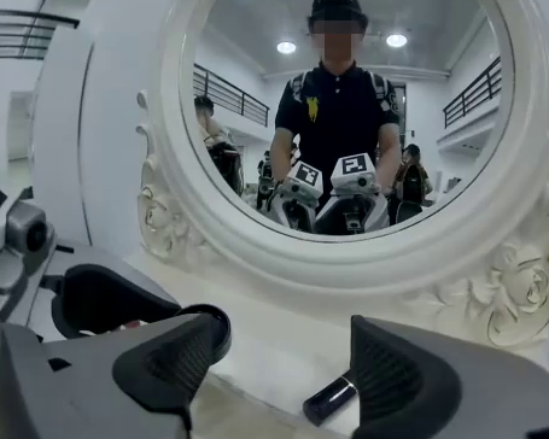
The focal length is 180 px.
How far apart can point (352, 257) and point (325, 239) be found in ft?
0.16

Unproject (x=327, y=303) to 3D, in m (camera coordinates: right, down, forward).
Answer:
(0.059, 0.094, 0.188)

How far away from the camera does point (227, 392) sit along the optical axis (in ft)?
0.39

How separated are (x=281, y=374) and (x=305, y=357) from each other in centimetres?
3.1

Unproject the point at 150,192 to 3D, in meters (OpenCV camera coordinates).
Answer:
(-0.225, -0.051, 0.296)

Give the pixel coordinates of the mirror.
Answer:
[372, 267]

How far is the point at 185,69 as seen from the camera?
0.25 m

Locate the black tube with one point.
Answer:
(331,396)

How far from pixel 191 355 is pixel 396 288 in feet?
0.55

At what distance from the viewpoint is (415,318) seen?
0.14m

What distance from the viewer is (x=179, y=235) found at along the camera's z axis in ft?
0.92

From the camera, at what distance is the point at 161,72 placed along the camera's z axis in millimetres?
225

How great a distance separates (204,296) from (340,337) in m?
0.19

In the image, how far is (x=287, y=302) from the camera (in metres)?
0.21

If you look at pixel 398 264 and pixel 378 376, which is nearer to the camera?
pixel 378 376

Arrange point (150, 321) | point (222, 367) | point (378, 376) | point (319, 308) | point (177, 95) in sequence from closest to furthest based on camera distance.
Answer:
point (378, 376) < point (150, 321) < point (222, 367) < point (319, 308) < point (177, 95)

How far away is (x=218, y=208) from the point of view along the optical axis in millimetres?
224

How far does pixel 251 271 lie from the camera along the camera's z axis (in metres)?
0.21

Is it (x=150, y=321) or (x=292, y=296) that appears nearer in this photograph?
(x=150, y=321)
